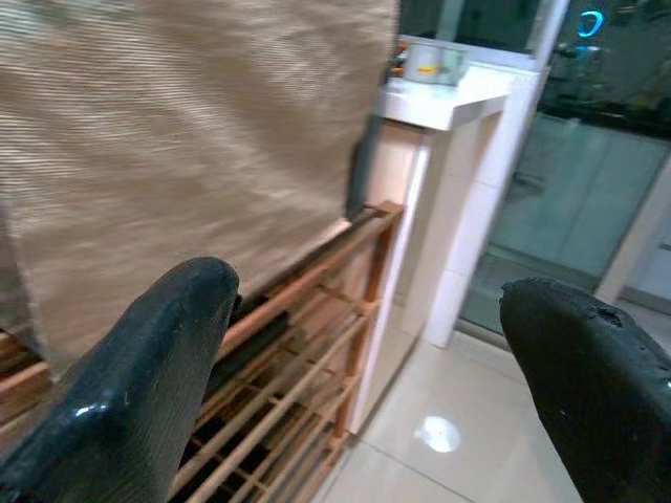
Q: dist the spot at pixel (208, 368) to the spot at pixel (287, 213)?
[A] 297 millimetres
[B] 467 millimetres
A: A
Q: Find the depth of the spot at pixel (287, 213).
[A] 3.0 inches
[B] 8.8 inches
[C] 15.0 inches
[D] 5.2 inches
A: C
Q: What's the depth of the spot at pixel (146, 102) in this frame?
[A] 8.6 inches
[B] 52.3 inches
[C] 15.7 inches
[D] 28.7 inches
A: A
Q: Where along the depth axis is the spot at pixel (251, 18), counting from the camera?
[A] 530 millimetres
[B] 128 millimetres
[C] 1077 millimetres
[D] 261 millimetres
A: D
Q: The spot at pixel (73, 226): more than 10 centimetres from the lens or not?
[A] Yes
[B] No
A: A
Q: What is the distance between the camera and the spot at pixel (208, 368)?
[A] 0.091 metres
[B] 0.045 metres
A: A
